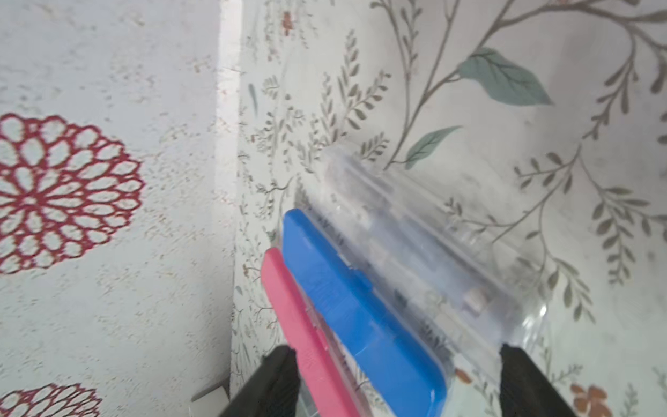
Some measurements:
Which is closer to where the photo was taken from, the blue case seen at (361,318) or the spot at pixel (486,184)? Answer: the spot at pixel (486,184)
